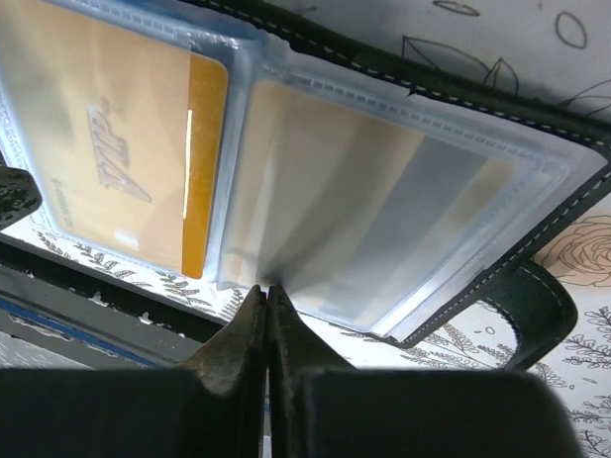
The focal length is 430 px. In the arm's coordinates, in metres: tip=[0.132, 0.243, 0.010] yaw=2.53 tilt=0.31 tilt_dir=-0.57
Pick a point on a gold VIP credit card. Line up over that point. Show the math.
Gold VIP credit card: pixel (119, 96)
Going straight down, the gripper lands at: (268, 294)
Offset right in the image ≈ -0.032 m
Offset up in the image ≈ 0.074 m
Image right, in the arm's axes = (cos(yaw), sin(yaw)) = (cos(2.53), sin(2.53)) = (-0.819, 0.574)
Image up, in the arm's axes = (-sin(yaw), cos(yaw)) = (-0.574, -0.819)
Move = offset right · image right + offset up · image up = -0.032 · (-0.819, 0.574) + 0.074 · (-0.574, -0.819) = (-0.016, -0.079) m
New position = tip + move = (0.132, 0.243) + (-0.016, -0.079) = (0.116, 0.164) m
Distance to move = √((-0.016)² + (-0.079)²) = 0.081 m
Lined up to begin with (within 0.02 m)? 0.081 ≥ 0.02, so no
